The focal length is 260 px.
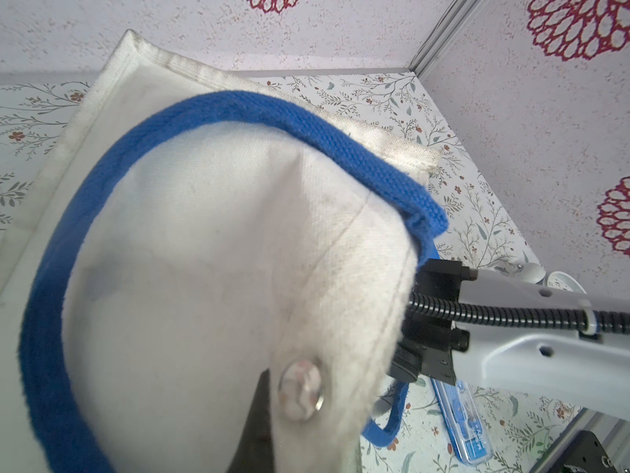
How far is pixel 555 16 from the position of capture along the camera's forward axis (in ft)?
1.786

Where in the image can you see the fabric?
(210, 245)

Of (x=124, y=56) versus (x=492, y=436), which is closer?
(x=124, y=56)

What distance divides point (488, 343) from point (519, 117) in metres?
0.639

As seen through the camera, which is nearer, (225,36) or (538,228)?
(225,36)

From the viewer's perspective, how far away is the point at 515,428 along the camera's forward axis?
1.398 feet

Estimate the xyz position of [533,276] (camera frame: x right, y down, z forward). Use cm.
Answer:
(36.3, 6.3, 49.3)

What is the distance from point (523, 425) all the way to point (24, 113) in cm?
80.9

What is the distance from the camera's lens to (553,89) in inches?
22.59

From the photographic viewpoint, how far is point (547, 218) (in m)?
0.631

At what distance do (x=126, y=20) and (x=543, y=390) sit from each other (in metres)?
0.581

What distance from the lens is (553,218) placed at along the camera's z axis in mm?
624

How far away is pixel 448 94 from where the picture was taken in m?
0.718

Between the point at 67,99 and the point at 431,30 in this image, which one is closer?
the point at 67,99

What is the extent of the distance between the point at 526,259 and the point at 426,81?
479 mm

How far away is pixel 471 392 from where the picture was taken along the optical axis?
15.83 inches

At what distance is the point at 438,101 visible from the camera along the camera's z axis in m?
0.736

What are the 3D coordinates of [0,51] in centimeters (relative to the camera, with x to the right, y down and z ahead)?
(-42.0, -23.3, 30.0)
